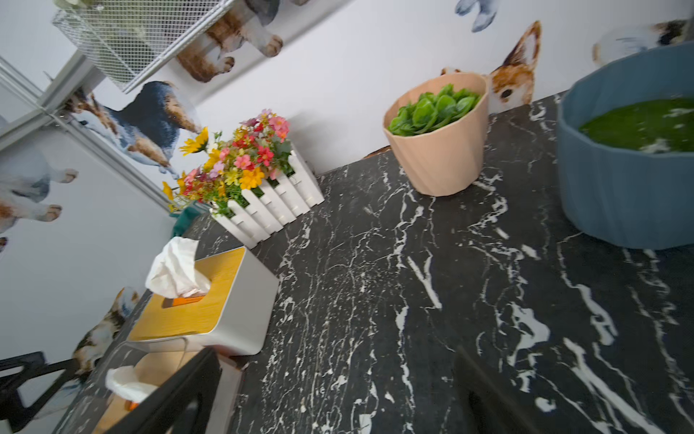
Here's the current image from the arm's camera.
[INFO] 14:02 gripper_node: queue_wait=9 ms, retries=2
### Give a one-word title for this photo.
Tabletop

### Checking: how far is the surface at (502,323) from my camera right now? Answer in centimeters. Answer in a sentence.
The distance between the lens and the surface at (502,323) is 25.0 cm.

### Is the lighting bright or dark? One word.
Bright

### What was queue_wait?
9 ms

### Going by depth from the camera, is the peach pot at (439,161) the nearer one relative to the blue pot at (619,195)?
nope

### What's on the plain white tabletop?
The tabletop isn't plain white; it's black with white marble-like veins, and it holds planters and tissue boxes.

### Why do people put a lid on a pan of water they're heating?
A lid traps heat, so the water boils sooner.

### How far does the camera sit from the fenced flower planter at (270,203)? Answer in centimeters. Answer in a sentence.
Along the camera's viewing axis, the fenced flower planter at (270,203) is 51.6 cm out.

